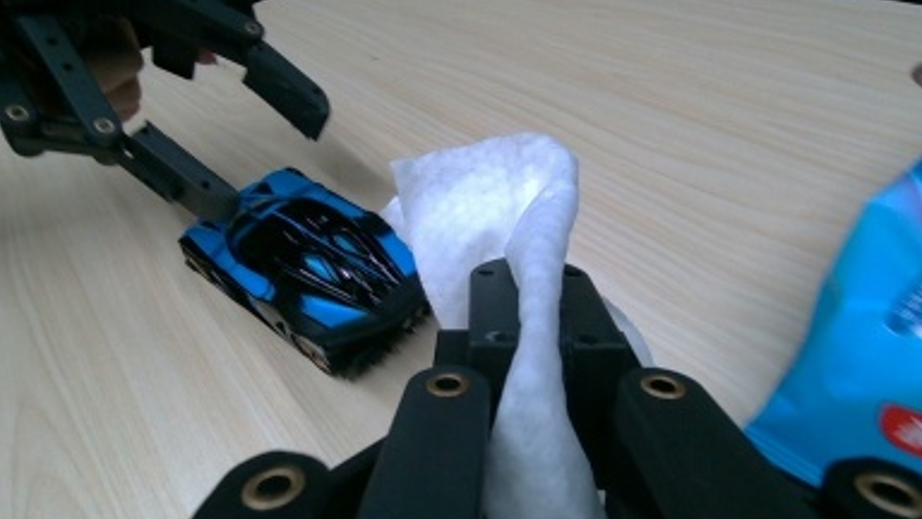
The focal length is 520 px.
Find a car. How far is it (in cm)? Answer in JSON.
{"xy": [308, 260], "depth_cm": 20.7}
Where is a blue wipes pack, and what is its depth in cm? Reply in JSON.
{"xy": [877, 395], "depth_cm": 11.9}
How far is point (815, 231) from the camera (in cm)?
21.9
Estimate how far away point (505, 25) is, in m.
0.405
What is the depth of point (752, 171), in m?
0.250
